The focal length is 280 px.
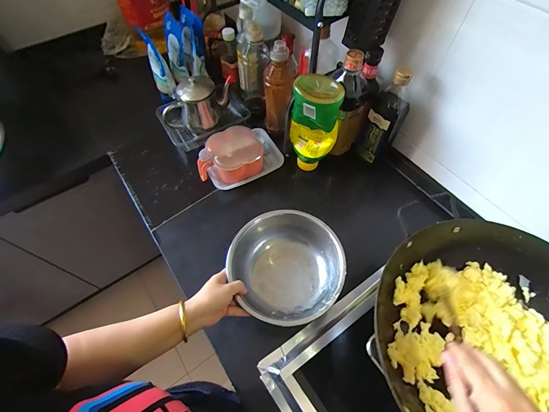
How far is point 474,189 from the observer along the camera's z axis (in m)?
0.60

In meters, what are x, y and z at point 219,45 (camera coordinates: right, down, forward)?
(-0.171, -0.496, 0.880)

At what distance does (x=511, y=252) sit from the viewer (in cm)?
45.6

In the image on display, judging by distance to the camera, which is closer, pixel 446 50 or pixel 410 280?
pixel 410 280

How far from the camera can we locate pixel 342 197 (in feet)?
2.57

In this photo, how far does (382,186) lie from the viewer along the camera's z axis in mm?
742

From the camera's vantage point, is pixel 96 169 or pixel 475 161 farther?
pixel 96 169

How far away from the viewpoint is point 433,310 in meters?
0.45

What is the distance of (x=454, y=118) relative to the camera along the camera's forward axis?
0.56 metres

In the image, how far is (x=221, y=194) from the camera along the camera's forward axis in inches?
27.00

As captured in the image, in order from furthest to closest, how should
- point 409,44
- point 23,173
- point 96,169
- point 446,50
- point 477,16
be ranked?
point 96,169 → point 23,173 → point 409,44 → point 446,50 → point 477,16

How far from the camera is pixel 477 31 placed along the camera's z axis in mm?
460

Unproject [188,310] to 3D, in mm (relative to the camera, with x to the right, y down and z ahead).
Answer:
(-127, 153, 419)

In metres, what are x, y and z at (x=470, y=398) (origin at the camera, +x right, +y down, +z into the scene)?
(0.177, 0.174, 0.257)

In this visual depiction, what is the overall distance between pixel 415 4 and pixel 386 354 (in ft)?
1.93

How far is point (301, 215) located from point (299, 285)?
0.451 feet

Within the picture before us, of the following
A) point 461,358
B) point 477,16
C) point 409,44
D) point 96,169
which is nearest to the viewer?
point 461,358

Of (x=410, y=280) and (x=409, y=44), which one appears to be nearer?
(x=410, y=280)

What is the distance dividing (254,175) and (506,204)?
52.7 centimetres

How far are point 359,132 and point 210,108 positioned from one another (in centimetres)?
37.7

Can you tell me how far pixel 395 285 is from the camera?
451mm

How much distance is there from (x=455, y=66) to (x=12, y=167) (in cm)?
95.9

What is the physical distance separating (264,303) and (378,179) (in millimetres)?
438
